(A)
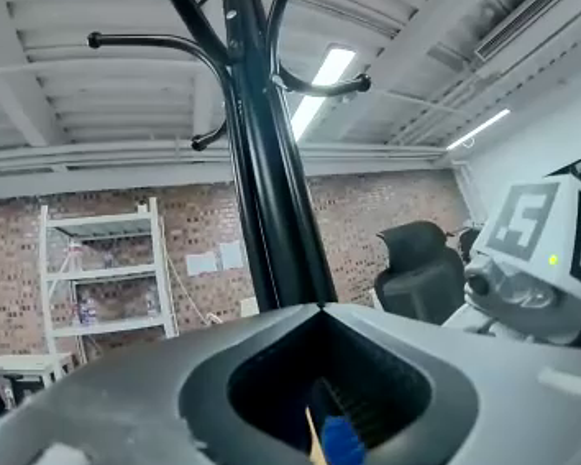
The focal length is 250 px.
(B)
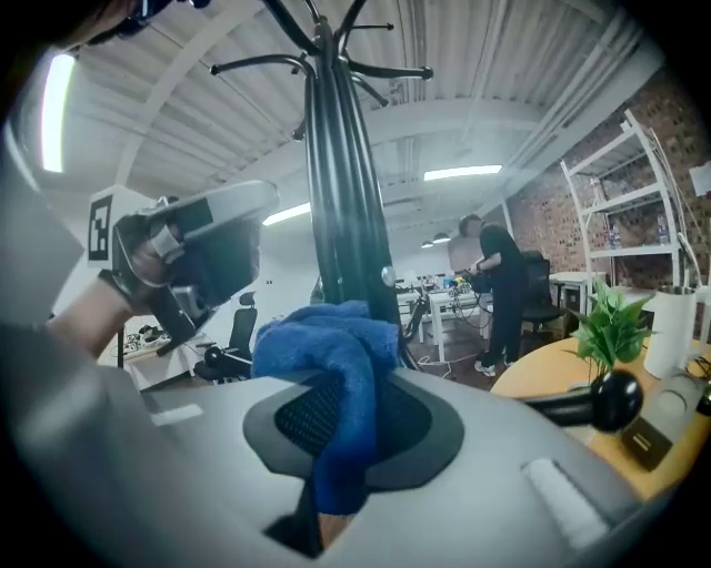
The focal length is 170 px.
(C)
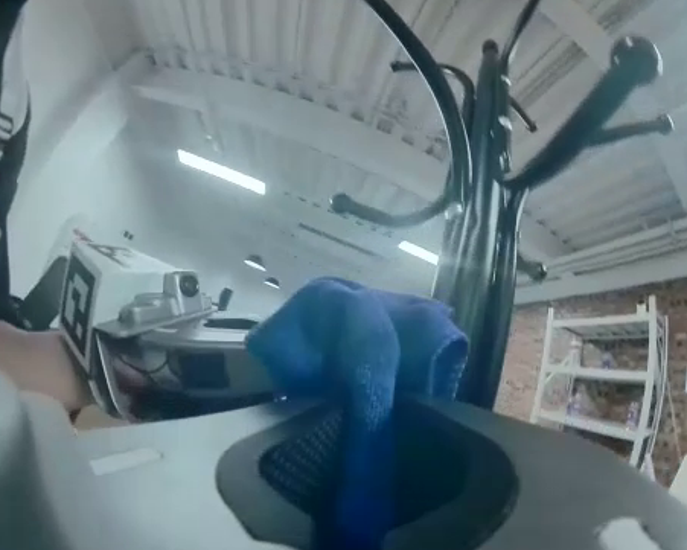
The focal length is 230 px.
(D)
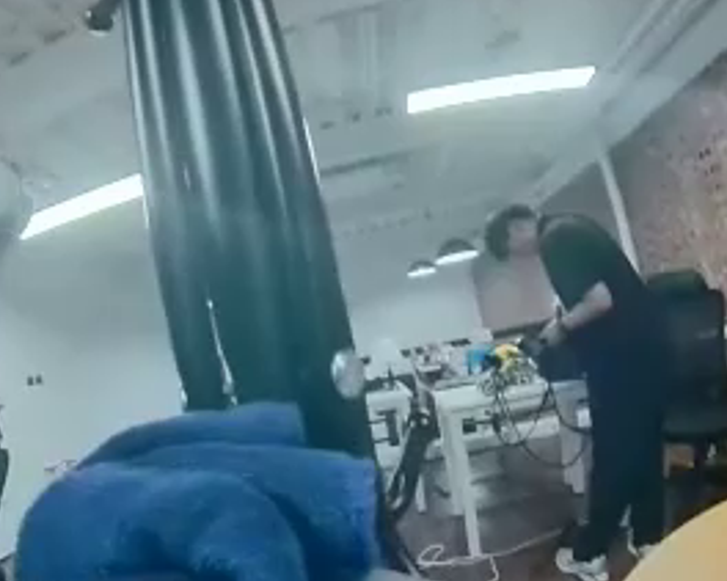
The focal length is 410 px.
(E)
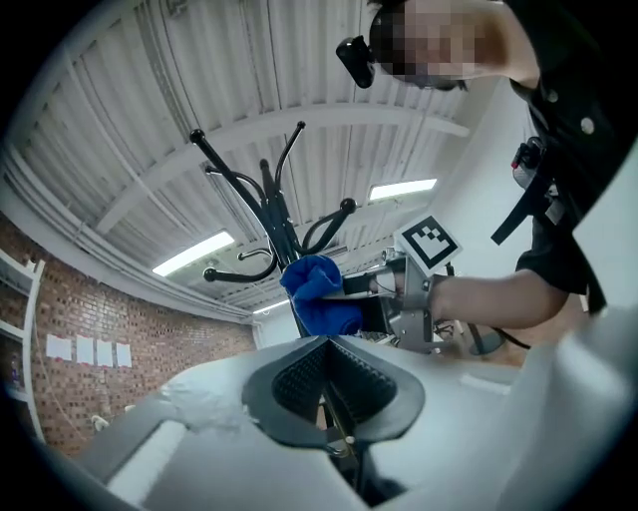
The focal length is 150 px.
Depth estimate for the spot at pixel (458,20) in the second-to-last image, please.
Close to 256 centimeters.

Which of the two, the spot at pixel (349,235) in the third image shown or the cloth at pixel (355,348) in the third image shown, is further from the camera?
That's the spot at pixel (349,235) in the third image shown.

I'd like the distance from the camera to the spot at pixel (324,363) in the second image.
9 centimeters or so.

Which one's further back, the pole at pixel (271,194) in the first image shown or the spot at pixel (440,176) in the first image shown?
The spot at pixel (440,176) in the first image shown lies farther out.

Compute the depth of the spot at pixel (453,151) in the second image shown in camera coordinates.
I'd estimate 212 centimeters.

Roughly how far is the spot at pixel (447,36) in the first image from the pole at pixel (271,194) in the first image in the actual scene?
approx 301 centimeters

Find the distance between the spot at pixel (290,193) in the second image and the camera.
Somewhere near 287 centimeters.

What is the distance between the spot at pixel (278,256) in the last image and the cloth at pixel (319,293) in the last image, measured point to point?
It comes to 10 centimeters.

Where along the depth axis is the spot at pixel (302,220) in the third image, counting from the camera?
It's roughly 385 centimeters from the lens.

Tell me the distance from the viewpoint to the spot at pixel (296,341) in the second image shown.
About 10 centimeters from the camera.

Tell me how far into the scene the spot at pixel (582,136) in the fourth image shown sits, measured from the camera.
That's 392 centimeters.

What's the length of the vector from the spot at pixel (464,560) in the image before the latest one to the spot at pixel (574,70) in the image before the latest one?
Looks like 274 centimeters.

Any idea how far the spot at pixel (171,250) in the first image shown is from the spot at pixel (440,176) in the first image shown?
About 499 centimeters, straight-line.

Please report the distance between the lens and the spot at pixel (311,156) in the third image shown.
255 centimeters.

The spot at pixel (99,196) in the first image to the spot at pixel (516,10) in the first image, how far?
I get 481 centimeters.

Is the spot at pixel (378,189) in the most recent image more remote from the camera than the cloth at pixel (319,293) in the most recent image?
Yes.

